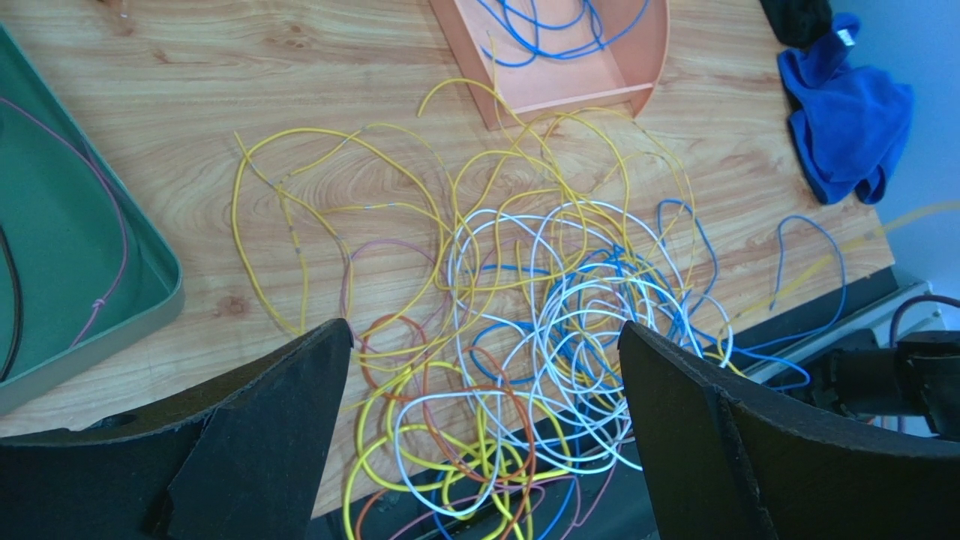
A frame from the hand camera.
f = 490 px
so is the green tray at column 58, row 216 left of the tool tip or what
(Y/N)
Y
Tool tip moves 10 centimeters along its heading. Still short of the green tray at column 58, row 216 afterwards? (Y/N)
N
